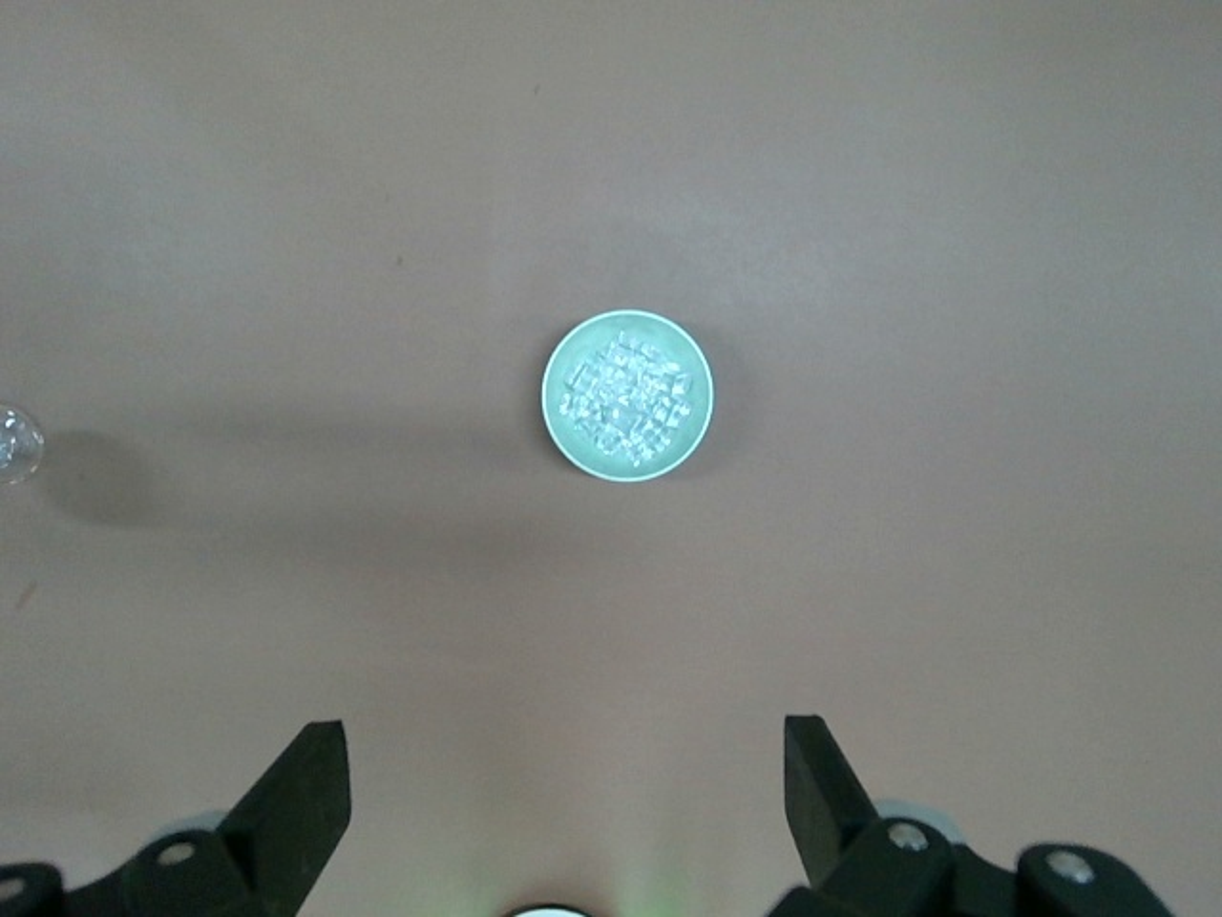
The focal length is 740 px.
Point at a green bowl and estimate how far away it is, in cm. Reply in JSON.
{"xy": [631, 400], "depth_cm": 61.7}
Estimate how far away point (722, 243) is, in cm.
61.6
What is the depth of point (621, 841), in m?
0.716
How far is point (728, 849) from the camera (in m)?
0.720
